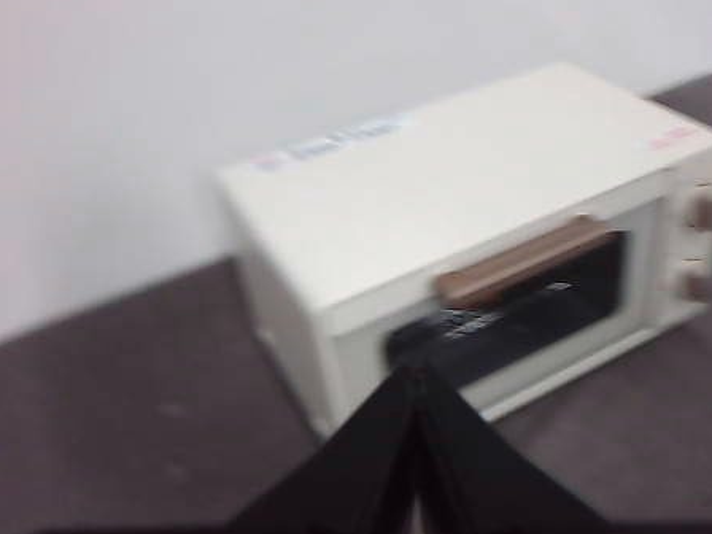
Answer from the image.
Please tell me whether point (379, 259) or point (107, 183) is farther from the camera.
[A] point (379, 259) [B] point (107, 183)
[B]
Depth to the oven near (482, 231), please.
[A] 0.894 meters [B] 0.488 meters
[B]
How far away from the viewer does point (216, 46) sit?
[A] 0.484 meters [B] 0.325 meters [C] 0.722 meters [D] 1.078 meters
[C]
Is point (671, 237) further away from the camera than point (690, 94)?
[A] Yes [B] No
[B]
